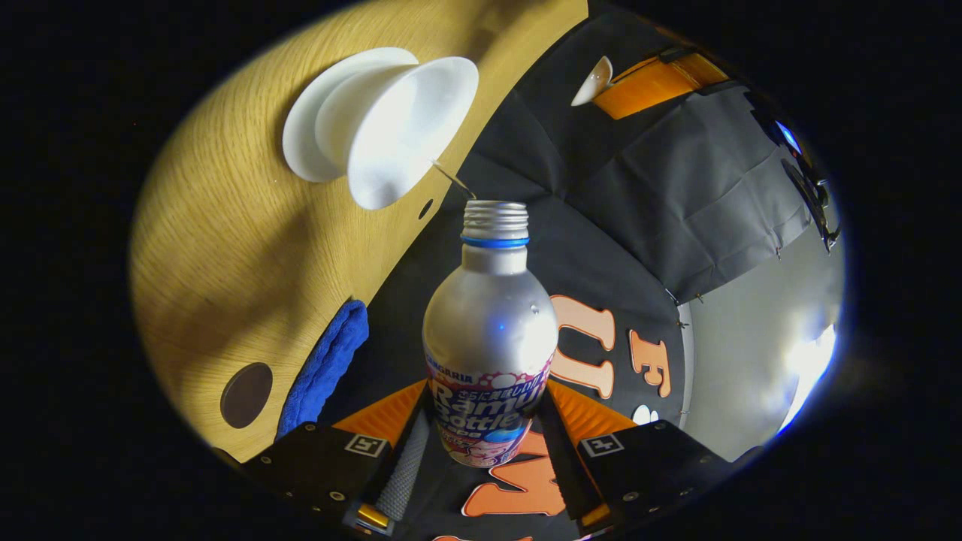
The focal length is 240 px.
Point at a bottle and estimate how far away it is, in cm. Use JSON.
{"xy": [489, 336], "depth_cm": 8.4}
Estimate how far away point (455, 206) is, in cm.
64.1
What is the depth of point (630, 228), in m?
0.786
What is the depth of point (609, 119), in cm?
62.0
